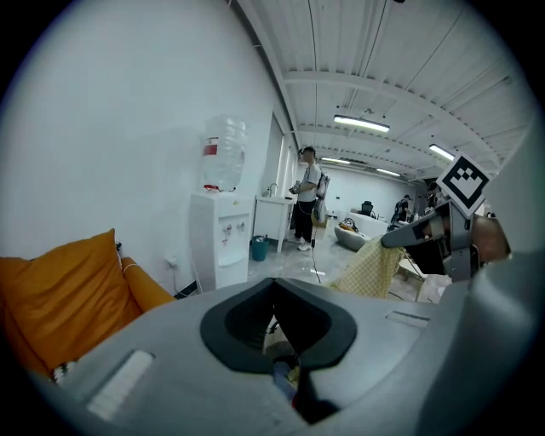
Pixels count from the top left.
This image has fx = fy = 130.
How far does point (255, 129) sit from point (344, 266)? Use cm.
Approximately 228cm.
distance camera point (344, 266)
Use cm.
The camera is 167cm from point (344, 266).
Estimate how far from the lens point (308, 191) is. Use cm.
The depth is 196cm.
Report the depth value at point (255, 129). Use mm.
Its depth is about 1480mm.
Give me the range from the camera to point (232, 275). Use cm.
The depth is 80cm.
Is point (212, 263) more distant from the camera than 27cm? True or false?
true
